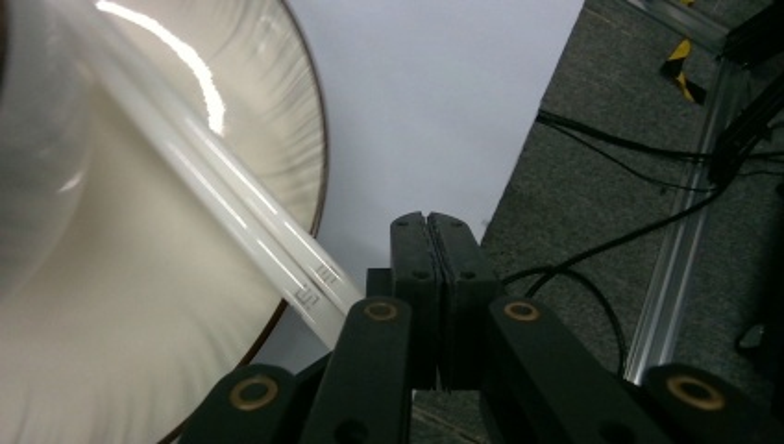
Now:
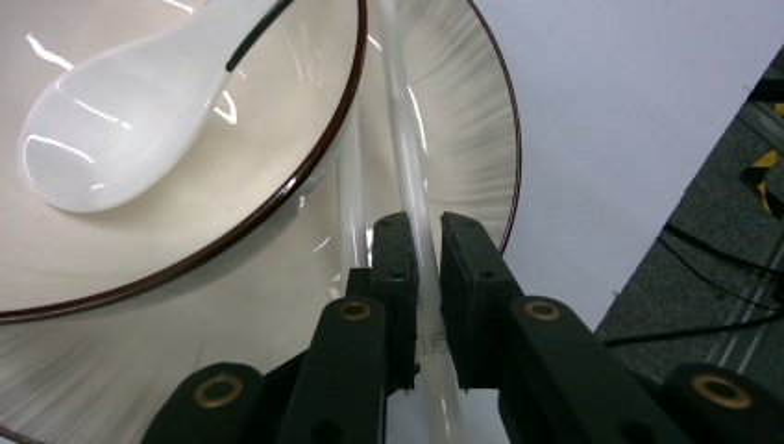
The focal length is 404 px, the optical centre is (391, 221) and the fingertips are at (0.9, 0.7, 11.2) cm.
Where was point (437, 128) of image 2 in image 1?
[251, 98]
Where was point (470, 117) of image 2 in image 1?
[276, 77]
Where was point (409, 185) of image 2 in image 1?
[238, 176]
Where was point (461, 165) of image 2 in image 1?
[281, 130]
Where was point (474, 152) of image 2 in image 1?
[288, 113]
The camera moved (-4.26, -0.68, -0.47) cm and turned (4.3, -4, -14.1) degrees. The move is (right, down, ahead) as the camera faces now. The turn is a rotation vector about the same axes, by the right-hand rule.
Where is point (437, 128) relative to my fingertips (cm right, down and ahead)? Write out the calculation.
Match in image 1: (251, 98)
Lens distortion: small
Without the rotation = (251, 98) rotated by (-4.3, 4, 14.1) degrees = (313, 107)
Shift in x = 313 - 437 = -124 px
Pixels from centre = 313 - 391 = -78 px
Depth = (focal length · move right - pixels from centre · move ahead) / shift = (404 · (-4.26) - (-78) · (-0.47)) / (-124) = (-1721.04 - 36.66) / (-124) = -1757.7 / (-124) = 14.2 cm
Right of the camera = (x - centre x) · depth / focal length = (437 - 391) · 14.2 / 404 = 1.6 cm
Down from the camera = (y - centre y) · depth / focal length = (128 - 221) · 14.2 / 404 = -3.3 cm
From the fingertips = (right, down, depth) - fingertips = (1.6, -3.3, 14.2) - (0.9, 0.7, 11.2) = (0.7, -4.0, 3.0) cm
Would closing now pinch that exact spot? no
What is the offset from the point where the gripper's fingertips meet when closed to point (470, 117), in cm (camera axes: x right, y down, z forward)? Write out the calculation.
Match in image 1: (276, 77)
Lens distortion: small
Without the rotation = (276, 77) rotated by (-4.3, 4, 14.1) degrees = (341, 93)
Shift in x = 341 - 470 = -129 px
Pixels from centre = 341 - 391 = -50 px
Depth = (focal length · move right - pixels from centre · move ahead) / shift = (404 · (-4.26) - (-50) · (-0.47)) / (-129) = (-1721.04 - 23.5) / (-129) = -1744.54 / (-129) = 13.5 cm
Right of the camera = (x - centre x) · depth / focal length = (470 - 391) · 13.5 / 404 = 2.6 cm
Down from the camera = (y - centre y) · depth / focal length = (117 - 221) · 13.5 / 404 = -3.5 cm
From the fingertips = (right, down, depth) - fingertips = (2.6, -3.5, 13.5) - (0.9, 0.7, 11.2) = (1.7, -4.2, 2.3) cm
Would closing now pinch that exact spot? no
